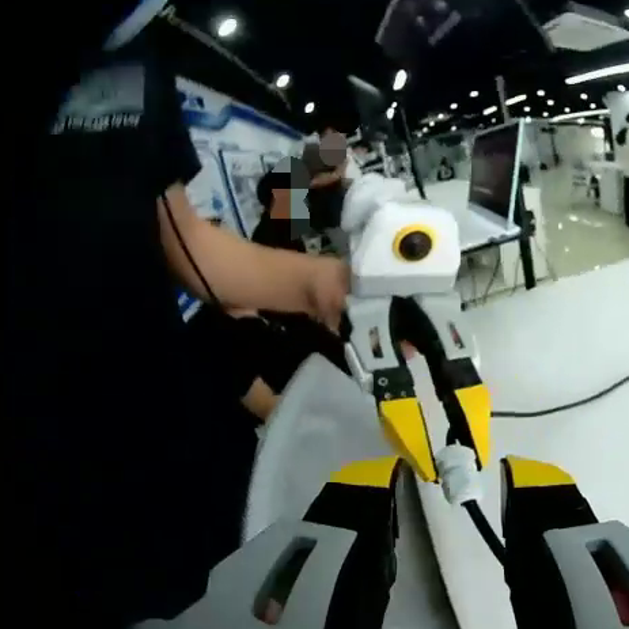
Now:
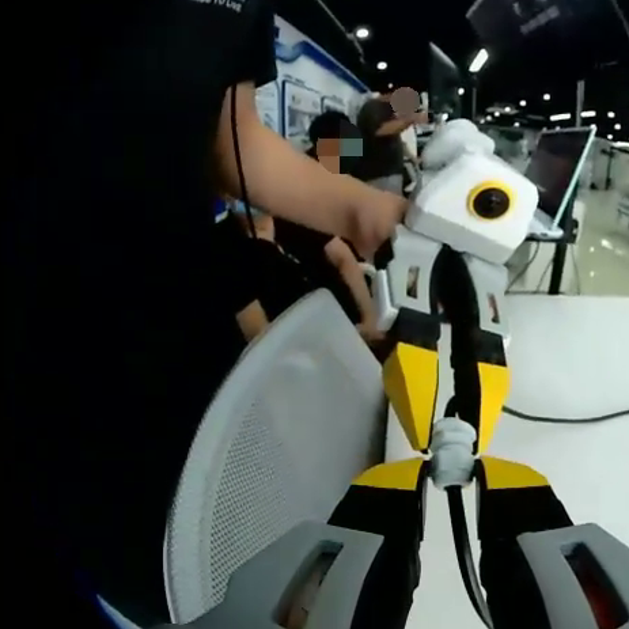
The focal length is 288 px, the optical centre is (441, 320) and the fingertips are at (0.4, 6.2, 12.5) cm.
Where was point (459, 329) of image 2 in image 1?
[434, 364]
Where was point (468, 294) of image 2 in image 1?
[428, 332]
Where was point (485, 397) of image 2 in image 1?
[471, 418]
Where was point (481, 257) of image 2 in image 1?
[430, 292]
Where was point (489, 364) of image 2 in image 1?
[466, 388]
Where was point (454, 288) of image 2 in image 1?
[416, 330]
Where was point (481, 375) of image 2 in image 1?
[461, 401]
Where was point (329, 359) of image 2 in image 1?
[340, 415]
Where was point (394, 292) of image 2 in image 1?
[363, 360]
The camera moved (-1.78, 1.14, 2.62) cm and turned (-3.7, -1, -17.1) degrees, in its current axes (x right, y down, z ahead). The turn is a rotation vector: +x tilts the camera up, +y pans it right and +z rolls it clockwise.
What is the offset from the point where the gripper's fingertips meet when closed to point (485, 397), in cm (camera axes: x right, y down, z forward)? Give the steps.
In image 1: (471, 418)
Lens distortion: small
Corrected for the turn = (471, 418) rotated by (3.7, 1, 17.1) degrees = (448, 403)
Shift in x = 448 - 485 = -37 px
Pixels from centre = 448 - 441 = 7 px
Depth = (focal length × move right - pixels from centre × move ahead) / shift = (288 × (-1.78) - 7 × 2.62) / (-37) = (-512.64 - 18.34) / (-37) = -530.98 / (-37) = 14.4 cm
Right of the camera ≈ 2.3 cm
Down from the camera ≈ 4.0 cm
Offset = (right, down, depth) - fingertips = (2.3, 4.0, 14.4) - (0.4, 6.2, 12.5) = (1.9, -2.2, 1.9) cm
Would closing now pinch that exact spot? no
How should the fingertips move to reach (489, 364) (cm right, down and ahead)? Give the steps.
In image 1: (466, 388)
Lens distortion: small
Corrected for the turn = (466, 388) rotated by (3.7, 1, 17.1) degrees = (453, 374)
Shift in x = 453 - 489 = -36 px
Pixels from centre = 453 - 441 = 12 px
Depth = (focal length × move right - pixels from centre × move ahead) / shift = (288 × (-1.78) - 12 × 2.62) / (-36) = (-512.64 - 31.44) / (-36) = -544.08 / (-36) = 15.1 cm
Right of the camera = (x - centre x) × depth / focal length = (489 - 441) × 15.1 / 288 = 2.5 cm
Down from the camera = (y - centre y) × depth / focal length = (364 - 320) × 15.1 / 288 = 2.3 cm
Offset = (right, down, depth) - fingertips = (2.5, 2.3, 15.1) - (0.4, 6.2, 12.5) = (2.1, -3.9, 2.6) cm
Would closing now pinch that exact spot? no
